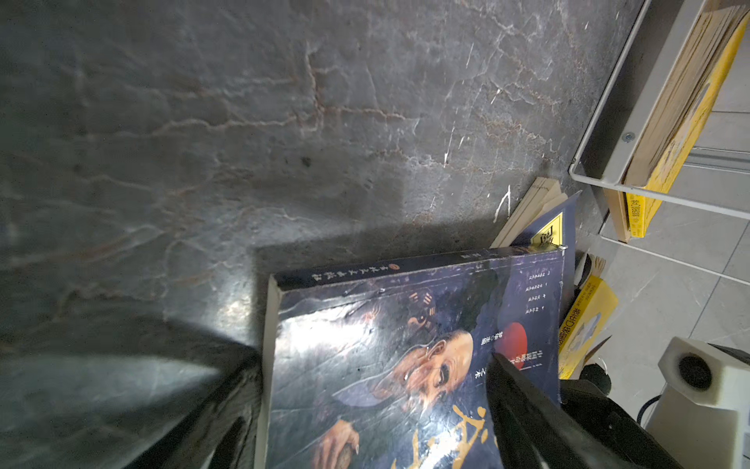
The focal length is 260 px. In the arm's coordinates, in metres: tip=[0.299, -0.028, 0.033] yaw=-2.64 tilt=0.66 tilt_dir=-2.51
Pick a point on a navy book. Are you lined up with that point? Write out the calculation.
Navy book: pixel (384, 337)
Spot straight below the gripper: (361, 362)
Offset right in the picture ~ 0.011 m
Offset up in the picture ~ 0.004 m
Picture right, in the arm's axes = (cos(yaw), sin(yaw)) = (cos(-2.64), sin(-2.64)) = (-0.877, -0.481)
Picture up, in the arm's axes = (-sin(yaw), cos(yaw)) = (0.481, -0.877)
Move = offset right * picture right + offset up * picture up = 0.011 * (-0.877, -0.481) + 0.004 * (0.481, -0.877) = (-0.008, -0.009) m
Target = tip + move = (0.299, -0.028) + (-0.008, -0.009) = (0.291, -0.037) m
Length of the move = sqrt((-0.008)**2 + (-0.009)**2) = 0.012 m
Lined up (within 0.02 m)? 0.012 < 0.02, so yes
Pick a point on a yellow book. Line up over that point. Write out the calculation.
Yellow book: pixel (595, 305)
Spot straight below the gripper: (361, 362)
Offset right in the picture ~ 0.318 m
Offset up in the picture ~ -0.117 m, ignoring height (the point only appears above the landing spot because of the viewpoint)
Picture right, in the arm's axes = (cos(yaw), sin(yaw)) = (cos(-2.64), sin(-2.64)) = (-0.877, -0.481)
Picture up, in the arm's axes = (-sin(yaw), cos(yaw)) = (0.481, -0.877)
Move = offset right * picture right + offset up * picture up = 0.318 * (-0.877, -0.481) + (-0.117) * (0.481, -0.877) = (-0.335, -0.050) m
Target = tip + move = (0.299, -0.028) + (-0.335, -0.050) = (-0.036, -0.078) m
Length of the move = sqrt((-0.335)**2 + (-0.050)**2) = 0.339 m
Lined up to begin with (within 0.02 m)? 0.339 >= 0.02, so no
